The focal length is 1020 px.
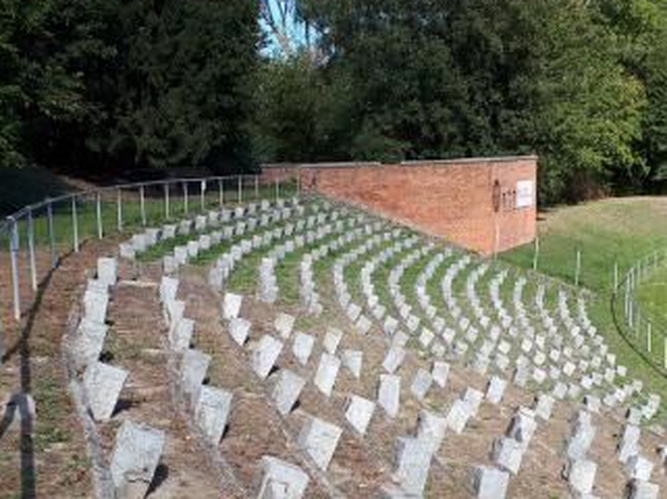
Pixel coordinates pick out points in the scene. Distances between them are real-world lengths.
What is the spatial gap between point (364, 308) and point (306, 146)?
1280 inches

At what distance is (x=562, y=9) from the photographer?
47081 millimetres

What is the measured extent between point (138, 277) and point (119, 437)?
28.7 feet

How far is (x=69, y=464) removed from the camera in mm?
6681

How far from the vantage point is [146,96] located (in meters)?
34.4

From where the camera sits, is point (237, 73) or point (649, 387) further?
point (237, 73)

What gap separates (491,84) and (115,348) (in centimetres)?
3581

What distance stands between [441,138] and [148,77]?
13.9 metres

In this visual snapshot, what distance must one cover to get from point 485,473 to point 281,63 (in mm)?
46338

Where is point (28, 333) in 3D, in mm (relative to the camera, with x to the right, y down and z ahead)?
(-3164, 880, 10714)

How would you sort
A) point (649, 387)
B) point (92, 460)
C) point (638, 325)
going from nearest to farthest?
point (92, 460)
point (649, 387)
point (638, 325)

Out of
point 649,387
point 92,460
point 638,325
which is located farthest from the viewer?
point 638,325

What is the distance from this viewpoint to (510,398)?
51.3ft

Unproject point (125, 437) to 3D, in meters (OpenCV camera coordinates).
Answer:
(-1.28, 1.16, 6.27)

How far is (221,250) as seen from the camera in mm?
20999

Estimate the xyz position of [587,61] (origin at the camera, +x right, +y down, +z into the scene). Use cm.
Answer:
(1236, -912, 5030)

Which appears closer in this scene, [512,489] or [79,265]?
[512,489]

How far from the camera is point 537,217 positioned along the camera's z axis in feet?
155

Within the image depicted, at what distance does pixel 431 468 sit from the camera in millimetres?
9853

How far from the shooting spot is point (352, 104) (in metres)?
44.2

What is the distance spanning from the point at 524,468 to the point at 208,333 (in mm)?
4014

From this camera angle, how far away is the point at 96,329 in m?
9.31

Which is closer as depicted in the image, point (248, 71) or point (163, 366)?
point (163, 366)
